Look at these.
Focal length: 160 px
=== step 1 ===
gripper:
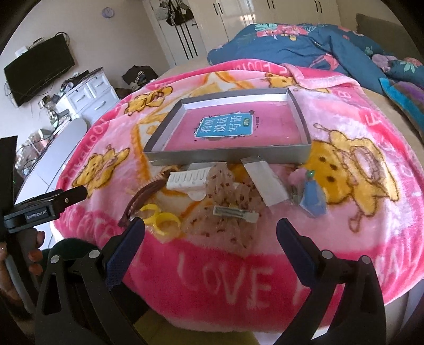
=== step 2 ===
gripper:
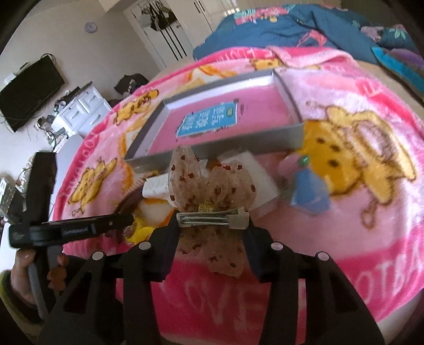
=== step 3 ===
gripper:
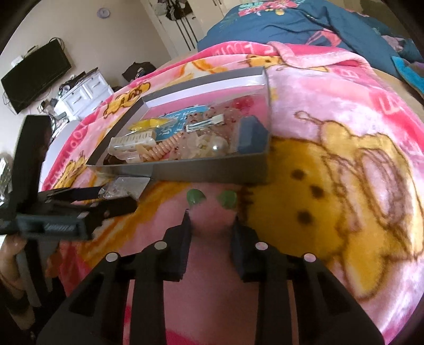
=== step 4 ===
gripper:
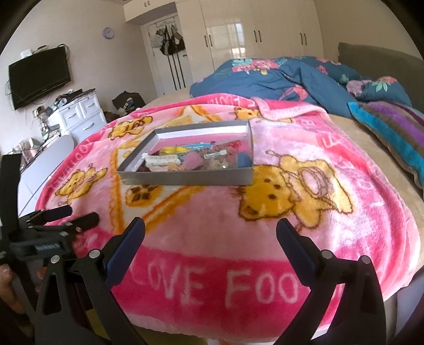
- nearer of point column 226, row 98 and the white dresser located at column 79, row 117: point column 226, row 98
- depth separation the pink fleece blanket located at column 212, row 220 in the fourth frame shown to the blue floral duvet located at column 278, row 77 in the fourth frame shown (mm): 322
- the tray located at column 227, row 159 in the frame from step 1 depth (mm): 263
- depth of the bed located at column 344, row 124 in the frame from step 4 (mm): 429
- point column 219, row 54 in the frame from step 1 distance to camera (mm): 683
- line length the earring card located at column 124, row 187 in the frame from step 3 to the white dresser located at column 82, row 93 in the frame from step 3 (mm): 1540
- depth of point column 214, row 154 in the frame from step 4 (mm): 337
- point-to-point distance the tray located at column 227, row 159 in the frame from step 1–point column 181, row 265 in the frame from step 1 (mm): 175
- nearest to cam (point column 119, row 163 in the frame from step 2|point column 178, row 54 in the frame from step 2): point column 119, row 163 in the frame from step 2
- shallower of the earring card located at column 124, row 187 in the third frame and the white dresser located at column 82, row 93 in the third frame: earring card
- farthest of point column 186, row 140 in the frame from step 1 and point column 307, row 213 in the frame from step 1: point column 186, row 140 in the frame from step 1
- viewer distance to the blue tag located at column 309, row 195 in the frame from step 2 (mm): 113
